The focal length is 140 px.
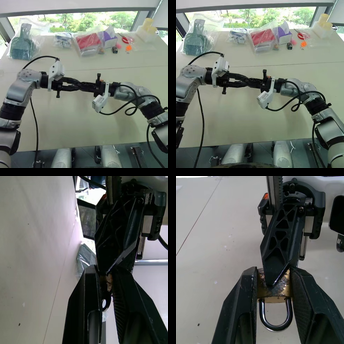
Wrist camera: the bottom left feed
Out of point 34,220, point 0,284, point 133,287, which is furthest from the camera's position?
point 34,220

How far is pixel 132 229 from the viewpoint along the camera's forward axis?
0.311ft

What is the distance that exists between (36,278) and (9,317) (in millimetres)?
84

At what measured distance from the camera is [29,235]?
220 millimetres

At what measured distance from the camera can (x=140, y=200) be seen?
0.361ft

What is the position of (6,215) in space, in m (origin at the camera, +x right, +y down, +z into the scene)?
(-0.098, -0.056, 0.169)

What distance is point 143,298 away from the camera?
66 millimetres

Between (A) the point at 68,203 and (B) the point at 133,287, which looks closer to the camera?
(B) the point at 133,287

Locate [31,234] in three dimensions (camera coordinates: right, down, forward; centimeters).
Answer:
(-8.8, -4.2, 22.7)

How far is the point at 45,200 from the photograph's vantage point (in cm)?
27.7

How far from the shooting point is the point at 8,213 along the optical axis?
17.3 cm

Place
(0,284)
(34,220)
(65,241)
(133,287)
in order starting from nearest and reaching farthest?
(133,287)
(0,284)
(34,220)
(65,241)

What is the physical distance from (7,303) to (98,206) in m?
0.154

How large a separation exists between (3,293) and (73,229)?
1.281 ft

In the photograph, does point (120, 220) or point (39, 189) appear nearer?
point (120, 220)

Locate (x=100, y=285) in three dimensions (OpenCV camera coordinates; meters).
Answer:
(0.008, 0.013, 0.072)

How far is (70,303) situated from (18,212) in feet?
0.589

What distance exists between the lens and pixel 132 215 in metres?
0.101

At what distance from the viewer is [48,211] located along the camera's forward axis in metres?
0.291

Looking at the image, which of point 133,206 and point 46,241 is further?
point 46,241

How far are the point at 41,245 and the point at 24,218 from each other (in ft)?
0.219

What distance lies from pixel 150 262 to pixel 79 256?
0.551 metres

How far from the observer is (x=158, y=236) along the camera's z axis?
0.140m
